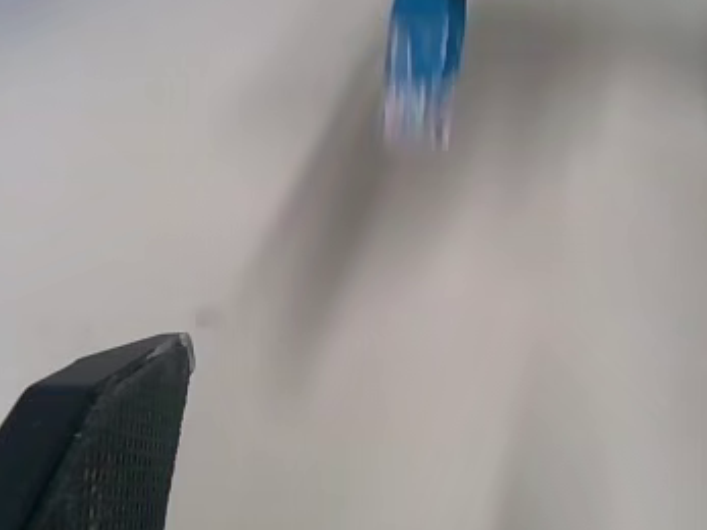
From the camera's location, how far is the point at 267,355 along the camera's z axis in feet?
0.618

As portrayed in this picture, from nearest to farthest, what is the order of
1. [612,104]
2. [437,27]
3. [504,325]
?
1. [437,27]
2. [504,325]
3. [612,104]

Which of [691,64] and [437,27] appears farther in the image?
[691,64]

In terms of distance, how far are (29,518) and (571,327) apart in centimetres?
16.9

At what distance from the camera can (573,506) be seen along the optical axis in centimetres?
17.0

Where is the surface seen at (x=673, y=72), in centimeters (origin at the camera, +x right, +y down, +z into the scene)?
(12.6, -7.6, 31.1)

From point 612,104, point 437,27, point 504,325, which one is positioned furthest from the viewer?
point 612,104

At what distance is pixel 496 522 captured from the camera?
0.541 feet

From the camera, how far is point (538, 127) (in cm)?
27.1

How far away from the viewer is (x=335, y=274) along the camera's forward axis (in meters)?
0.211

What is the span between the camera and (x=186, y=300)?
198 mm

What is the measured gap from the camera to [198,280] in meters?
0.202

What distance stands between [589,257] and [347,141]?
81 mm

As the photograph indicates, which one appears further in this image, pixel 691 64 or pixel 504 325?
pixel 691 64

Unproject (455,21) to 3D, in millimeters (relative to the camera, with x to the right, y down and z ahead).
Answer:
(18, -42, 139)

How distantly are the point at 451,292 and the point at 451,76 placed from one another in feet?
0.273

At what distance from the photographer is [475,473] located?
0.173 meters

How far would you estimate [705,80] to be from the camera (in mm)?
312

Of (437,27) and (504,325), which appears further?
(504,325)

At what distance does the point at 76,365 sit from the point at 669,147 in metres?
0.241

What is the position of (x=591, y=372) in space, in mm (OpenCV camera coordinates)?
(60, 27, 200)

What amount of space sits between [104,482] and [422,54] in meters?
0.093

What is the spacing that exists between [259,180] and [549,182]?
0.090m
